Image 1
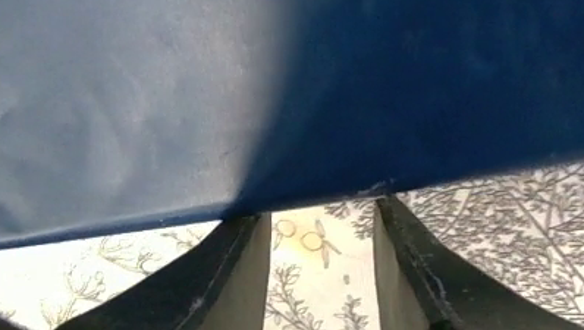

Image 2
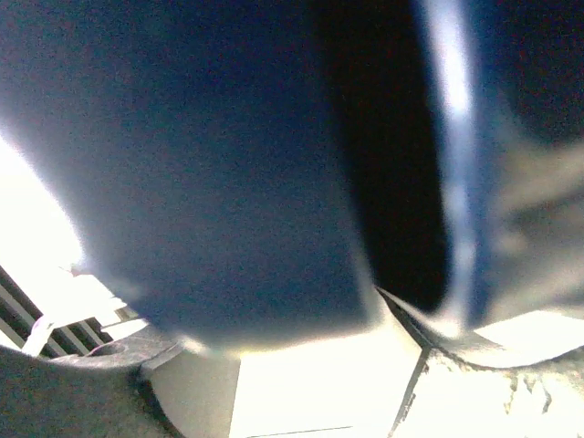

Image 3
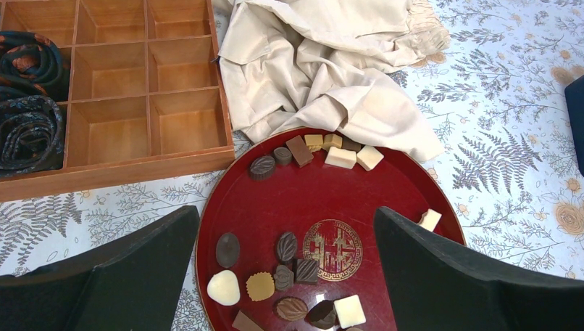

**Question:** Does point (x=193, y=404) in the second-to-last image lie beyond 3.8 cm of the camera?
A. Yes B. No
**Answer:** A.

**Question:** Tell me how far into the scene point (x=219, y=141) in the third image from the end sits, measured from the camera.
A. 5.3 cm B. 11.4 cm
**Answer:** B.

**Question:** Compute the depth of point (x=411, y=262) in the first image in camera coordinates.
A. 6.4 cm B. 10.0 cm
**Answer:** B.

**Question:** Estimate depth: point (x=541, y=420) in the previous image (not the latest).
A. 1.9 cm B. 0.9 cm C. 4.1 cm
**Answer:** C.

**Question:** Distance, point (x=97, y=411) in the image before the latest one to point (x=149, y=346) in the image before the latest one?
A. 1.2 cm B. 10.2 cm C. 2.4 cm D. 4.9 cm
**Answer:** C.

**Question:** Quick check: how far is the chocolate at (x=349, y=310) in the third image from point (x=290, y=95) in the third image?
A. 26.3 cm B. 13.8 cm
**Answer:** A.

